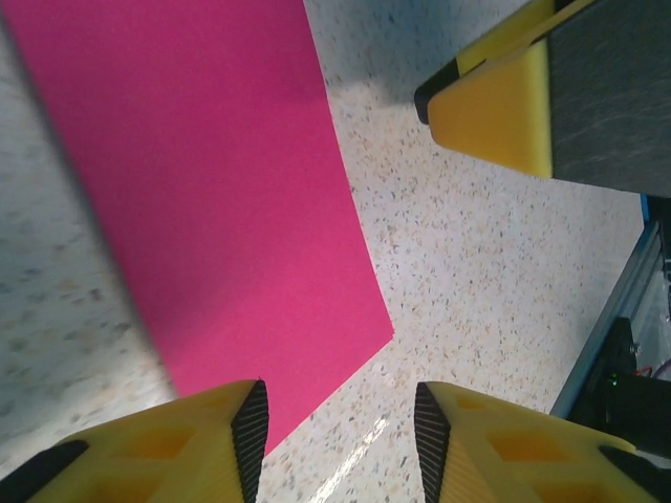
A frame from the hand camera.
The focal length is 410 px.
Is the pink paper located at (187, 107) beyond where the jaws end up after a 30 millimeters advance along their pointing direction?
yes
So is the pink paper left of the fingers, or right of them?
Should be left.
